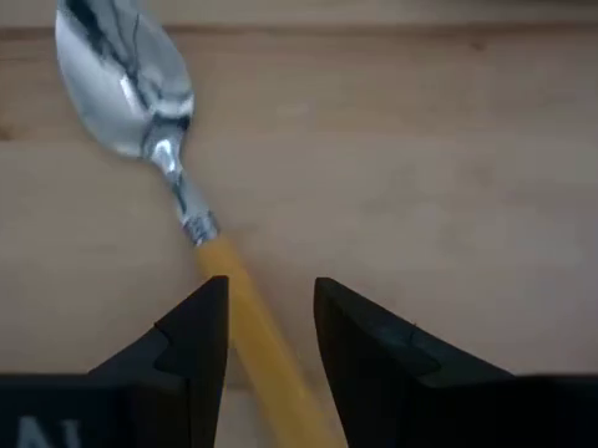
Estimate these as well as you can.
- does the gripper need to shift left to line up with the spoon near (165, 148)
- yes
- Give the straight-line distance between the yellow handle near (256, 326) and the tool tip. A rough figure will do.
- 26mm
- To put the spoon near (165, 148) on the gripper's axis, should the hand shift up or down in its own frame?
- up
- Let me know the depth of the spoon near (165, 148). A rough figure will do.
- 148mm
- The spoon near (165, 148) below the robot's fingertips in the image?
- no
